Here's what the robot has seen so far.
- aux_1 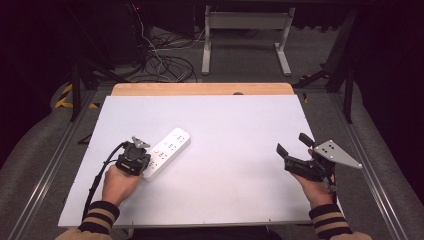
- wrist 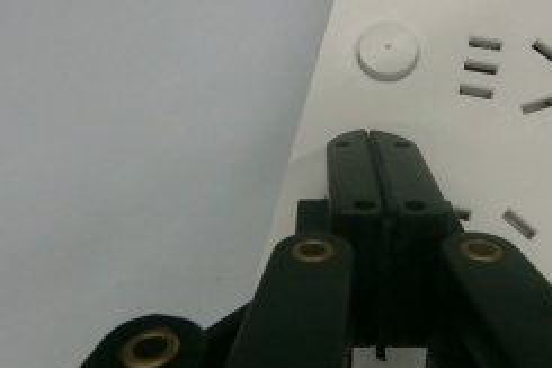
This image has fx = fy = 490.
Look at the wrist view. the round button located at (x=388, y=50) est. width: 0.6 inches
